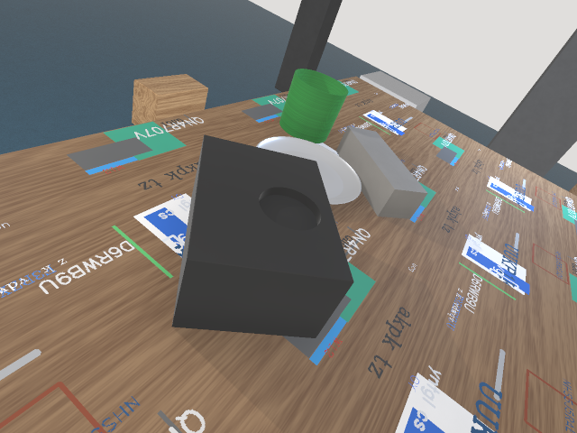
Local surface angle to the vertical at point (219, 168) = 90 deg
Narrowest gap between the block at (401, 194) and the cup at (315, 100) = 2.4 cm
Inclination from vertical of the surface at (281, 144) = 67 deg
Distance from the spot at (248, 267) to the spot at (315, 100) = 33.9 cm
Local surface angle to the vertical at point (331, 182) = 90 deg
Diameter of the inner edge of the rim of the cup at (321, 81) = 7.9 cm
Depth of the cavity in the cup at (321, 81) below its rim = 7.2 cm
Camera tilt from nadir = 53 deg
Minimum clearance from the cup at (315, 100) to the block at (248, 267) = 17.9 cm
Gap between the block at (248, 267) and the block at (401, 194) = 11.7 cm
